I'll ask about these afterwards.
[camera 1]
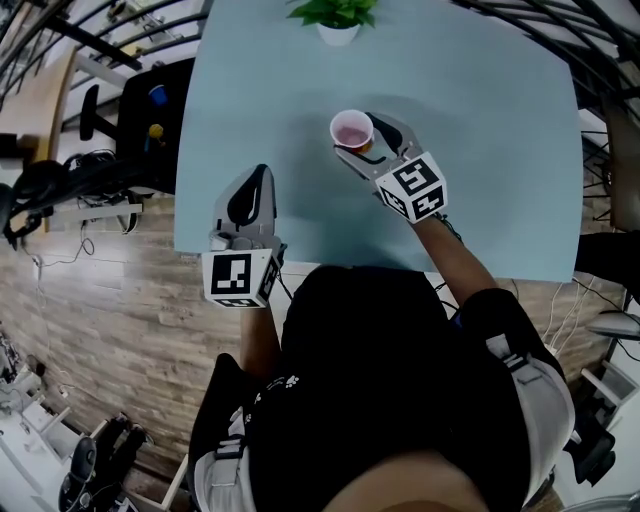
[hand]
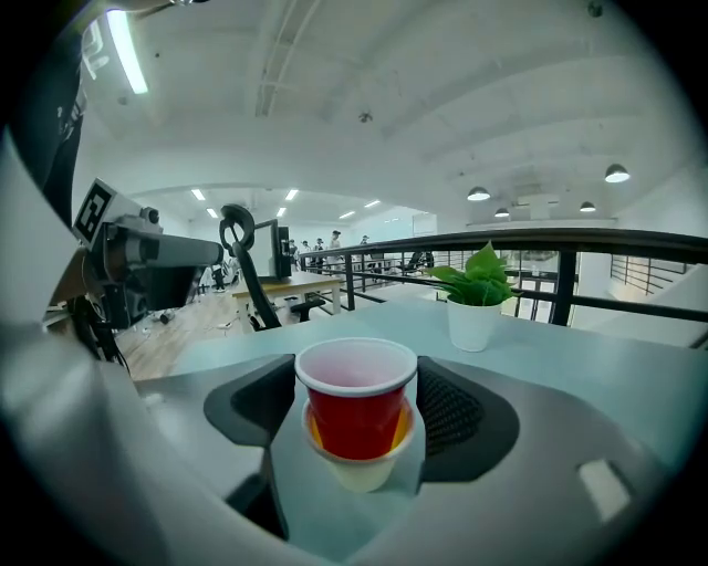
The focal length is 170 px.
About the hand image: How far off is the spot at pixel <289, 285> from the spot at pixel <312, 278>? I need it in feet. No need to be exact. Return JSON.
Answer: {"estimate_ft": 1}
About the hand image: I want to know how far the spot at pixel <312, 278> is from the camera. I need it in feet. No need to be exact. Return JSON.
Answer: {"estimate_ft": 5}
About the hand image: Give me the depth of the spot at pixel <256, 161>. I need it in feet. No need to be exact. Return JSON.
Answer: {"estimate_ft": 7}
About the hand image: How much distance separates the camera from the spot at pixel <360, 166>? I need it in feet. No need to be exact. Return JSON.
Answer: {"estimate_ft": 10}
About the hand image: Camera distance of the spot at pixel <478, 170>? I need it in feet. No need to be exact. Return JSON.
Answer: {"estimate_ft": 11}
